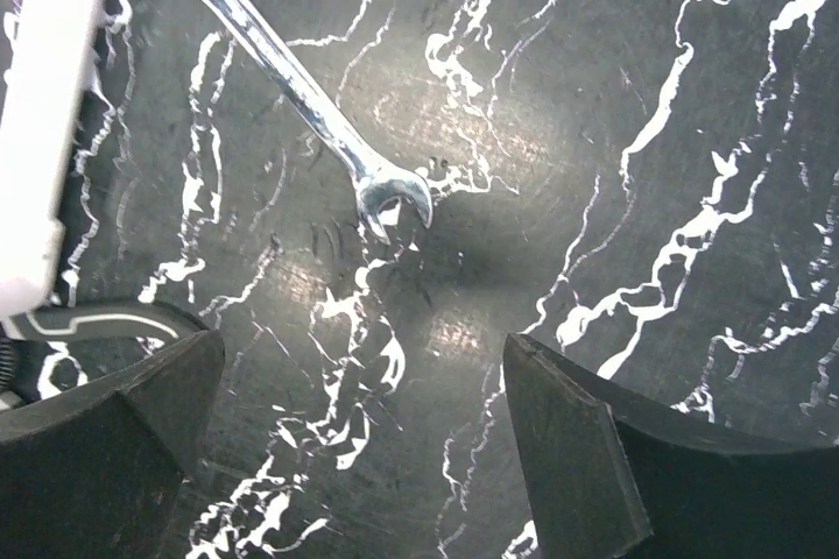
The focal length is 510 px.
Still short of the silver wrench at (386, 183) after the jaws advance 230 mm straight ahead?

No

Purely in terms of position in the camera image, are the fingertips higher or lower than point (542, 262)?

Lower

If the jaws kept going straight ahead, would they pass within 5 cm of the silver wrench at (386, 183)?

Yes

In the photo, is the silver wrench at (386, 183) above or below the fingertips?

Above

